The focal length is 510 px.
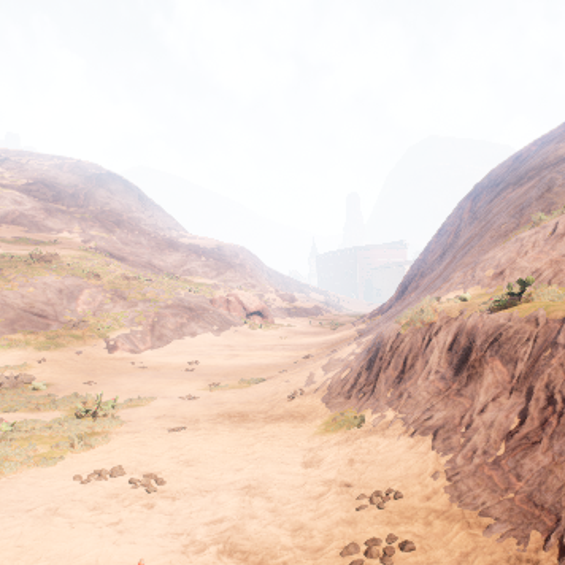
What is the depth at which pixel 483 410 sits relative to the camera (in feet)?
24.1

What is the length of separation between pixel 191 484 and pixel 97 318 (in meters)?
24.2

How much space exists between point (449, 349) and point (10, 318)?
81.4ft

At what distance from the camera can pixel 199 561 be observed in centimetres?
527

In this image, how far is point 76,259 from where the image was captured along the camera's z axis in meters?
40.6

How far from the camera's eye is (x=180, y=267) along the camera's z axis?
58.2 m

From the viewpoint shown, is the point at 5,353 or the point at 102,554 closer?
the point at 102,554

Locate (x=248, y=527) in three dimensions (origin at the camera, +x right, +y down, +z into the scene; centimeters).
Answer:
(-43, 309, 603)

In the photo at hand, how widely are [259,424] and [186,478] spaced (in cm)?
348

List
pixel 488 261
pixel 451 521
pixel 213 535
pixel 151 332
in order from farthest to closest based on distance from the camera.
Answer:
pixel 151 332
pixel 488 261
pixel 213 535
pixel 451 521

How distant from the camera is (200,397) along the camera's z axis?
49.0ft

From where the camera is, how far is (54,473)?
28.6ft

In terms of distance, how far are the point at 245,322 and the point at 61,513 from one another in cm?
3183

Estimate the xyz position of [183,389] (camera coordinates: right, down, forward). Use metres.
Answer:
(-3.24, 3.60, 16.50)

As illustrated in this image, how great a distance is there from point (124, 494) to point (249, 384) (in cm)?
906

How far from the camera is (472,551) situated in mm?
4830

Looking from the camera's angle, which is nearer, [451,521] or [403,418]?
[451,521]

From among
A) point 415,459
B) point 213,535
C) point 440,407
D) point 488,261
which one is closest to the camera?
point 213,535

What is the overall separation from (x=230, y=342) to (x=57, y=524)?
2587cm

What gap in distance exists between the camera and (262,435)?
1032 centimetres

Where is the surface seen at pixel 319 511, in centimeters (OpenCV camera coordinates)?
(49, 304, 632)

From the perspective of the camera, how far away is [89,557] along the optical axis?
552 centimetres

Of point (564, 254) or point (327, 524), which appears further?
point (564, 254)
